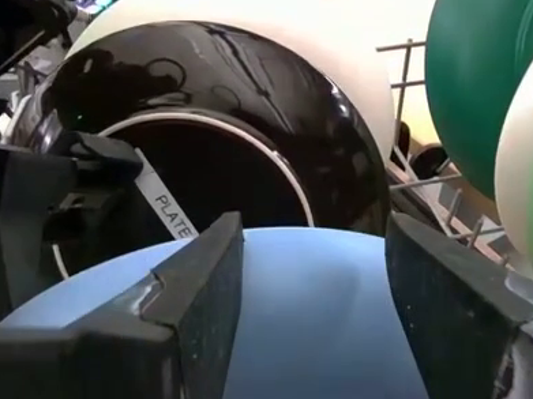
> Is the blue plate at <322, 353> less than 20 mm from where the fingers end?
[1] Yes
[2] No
[2] No
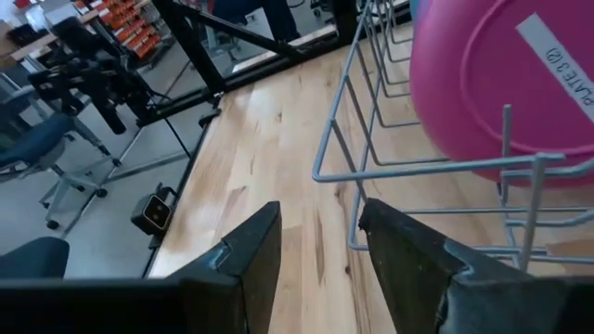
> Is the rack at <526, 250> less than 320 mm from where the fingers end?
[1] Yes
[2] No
[1] Yes
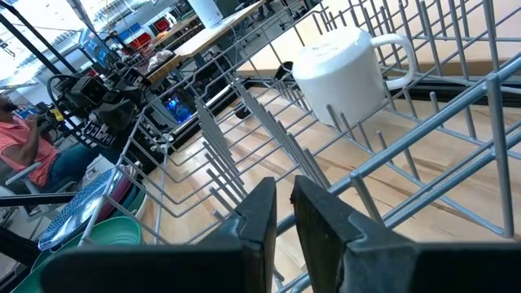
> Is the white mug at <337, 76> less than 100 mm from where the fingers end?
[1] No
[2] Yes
[1] No
